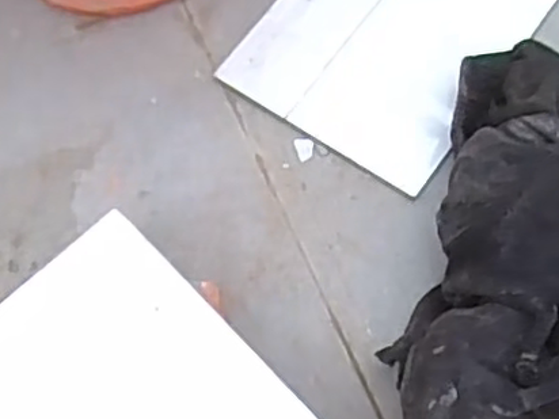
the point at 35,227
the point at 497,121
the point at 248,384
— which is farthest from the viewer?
the point at 35,227

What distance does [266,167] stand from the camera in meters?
0.604

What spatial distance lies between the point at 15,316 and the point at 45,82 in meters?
0.207

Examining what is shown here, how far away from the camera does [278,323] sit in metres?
0.558

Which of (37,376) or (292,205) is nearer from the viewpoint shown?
(37,376)

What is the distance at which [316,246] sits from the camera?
0.577 meters

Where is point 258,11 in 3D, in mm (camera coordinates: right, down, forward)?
(-16, -154, 653)

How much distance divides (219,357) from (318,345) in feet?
0.280

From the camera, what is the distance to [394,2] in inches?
25.30

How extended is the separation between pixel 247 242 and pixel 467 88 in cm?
18.4

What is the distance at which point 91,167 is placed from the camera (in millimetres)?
614

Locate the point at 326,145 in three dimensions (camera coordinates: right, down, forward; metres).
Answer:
(0.034, -0.046, 0.605)

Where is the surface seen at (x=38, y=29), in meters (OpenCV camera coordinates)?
(-0.186, -0.140, 0.662)

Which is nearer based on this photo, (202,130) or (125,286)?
(125,286)

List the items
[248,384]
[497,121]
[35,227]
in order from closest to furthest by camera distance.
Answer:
[248,384] → [497,121] → [35,227]

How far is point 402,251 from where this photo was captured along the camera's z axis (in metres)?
0.566

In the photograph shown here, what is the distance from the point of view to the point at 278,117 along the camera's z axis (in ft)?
2.018

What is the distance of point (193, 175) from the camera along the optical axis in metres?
0.607

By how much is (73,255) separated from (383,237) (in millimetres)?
203

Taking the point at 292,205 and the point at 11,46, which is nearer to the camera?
the point at 292,205

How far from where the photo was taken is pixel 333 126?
0.612 m

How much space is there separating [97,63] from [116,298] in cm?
22.0

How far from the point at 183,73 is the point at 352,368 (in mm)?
256
